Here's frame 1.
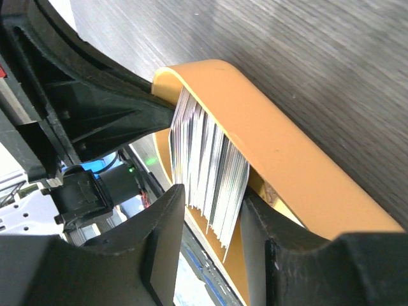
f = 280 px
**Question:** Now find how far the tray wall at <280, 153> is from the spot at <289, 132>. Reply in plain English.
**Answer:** About 0.014 metres apart.

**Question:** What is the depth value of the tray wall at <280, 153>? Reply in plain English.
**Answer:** About 0.103 metres.

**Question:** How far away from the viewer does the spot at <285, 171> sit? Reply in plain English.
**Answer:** The spot at <285, 171> sits about 0.096 metres away.

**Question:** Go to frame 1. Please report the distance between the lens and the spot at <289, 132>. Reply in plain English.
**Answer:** Somewhere near 0.112 metres.

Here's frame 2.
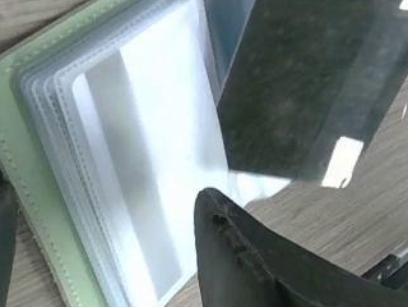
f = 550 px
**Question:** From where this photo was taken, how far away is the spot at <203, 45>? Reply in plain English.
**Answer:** I'd say 0.170 metres.

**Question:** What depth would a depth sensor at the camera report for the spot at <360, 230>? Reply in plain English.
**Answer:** I'd estimate 0.319 metres.

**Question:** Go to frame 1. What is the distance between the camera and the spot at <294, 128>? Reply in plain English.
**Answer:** Around 0.115 metres.

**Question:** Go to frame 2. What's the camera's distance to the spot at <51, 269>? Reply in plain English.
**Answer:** It's about 0.160 metres away.

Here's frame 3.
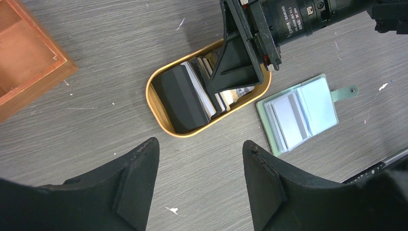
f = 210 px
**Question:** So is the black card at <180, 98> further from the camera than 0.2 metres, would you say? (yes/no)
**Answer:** yes

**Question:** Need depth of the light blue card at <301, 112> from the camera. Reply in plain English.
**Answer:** Depth: 0.376 metres.

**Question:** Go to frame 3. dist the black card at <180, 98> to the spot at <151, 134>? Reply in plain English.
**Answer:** The distance is about 0.075 metres.

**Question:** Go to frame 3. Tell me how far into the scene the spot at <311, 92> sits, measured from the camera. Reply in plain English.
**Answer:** Looks like 0.384 metres.

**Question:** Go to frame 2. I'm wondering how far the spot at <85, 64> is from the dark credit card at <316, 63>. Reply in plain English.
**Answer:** I get 0.068 metres.

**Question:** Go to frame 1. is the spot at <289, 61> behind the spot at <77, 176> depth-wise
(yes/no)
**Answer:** no

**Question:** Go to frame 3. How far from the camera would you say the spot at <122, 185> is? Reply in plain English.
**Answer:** 0.080 metres or so.

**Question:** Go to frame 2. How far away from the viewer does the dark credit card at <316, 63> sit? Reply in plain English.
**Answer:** Roughly 0.166 metres from the viewpoint.

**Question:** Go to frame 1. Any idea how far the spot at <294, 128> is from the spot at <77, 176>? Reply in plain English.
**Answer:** About 0.398 metres apart.

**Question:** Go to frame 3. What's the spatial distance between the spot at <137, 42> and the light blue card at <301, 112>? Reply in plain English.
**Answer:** Roughly 0.300 metres.

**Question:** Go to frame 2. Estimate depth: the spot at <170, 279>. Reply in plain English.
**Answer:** 0.182 metres from the camera.

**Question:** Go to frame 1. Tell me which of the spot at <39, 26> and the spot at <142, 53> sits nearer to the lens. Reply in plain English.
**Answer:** The closer one is the spot at <39, 26>.

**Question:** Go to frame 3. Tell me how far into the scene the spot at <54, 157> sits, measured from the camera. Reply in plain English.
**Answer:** Maybe 0.284 metres.

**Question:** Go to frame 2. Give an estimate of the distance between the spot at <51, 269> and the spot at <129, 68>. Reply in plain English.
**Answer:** Roughly 0.064 metres in a straight line.

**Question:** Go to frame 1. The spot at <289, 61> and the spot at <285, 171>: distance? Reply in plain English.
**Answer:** It comes to 0.069 metres.

